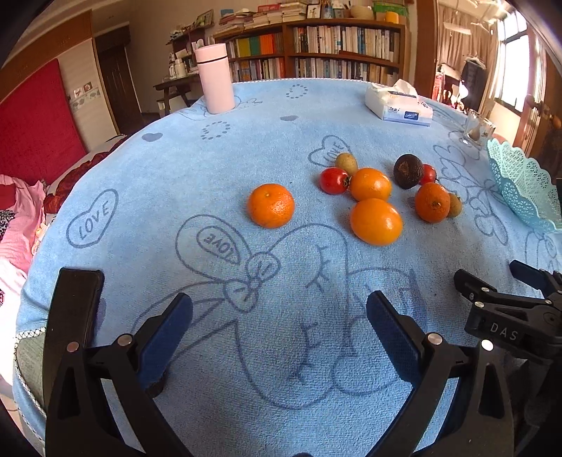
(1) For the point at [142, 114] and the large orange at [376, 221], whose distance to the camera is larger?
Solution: The point at [142, 114].
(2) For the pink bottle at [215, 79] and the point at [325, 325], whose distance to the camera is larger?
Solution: The pink bottle at [215, 79].
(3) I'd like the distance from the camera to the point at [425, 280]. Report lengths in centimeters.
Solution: ~14.2 centimeters.
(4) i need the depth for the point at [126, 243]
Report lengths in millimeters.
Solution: ~166 millimeters.
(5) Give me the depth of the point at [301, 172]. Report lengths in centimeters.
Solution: ~23.6 centimeters.
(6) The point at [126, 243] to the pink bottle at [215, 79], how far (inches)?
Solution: ~14.4 inches.
